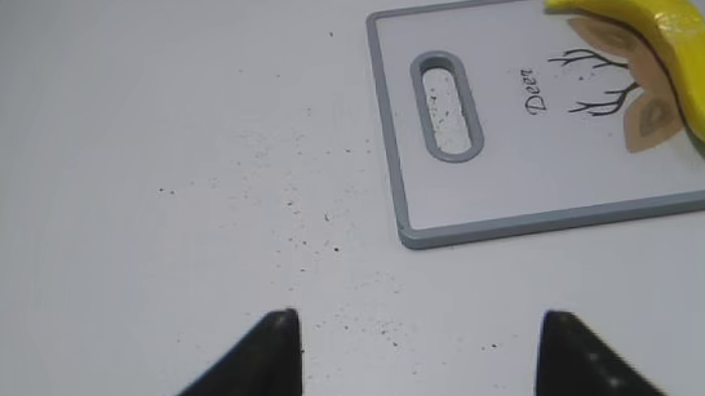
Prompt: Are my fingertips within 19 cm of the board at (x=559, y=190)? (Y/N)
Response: N

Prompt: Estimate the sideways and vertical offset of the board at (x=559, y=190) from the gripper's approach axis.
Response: 9.3 cm to the right / 6.8 cm down

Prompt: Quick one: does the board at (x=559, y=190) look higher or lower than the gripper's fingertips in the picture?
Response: higher

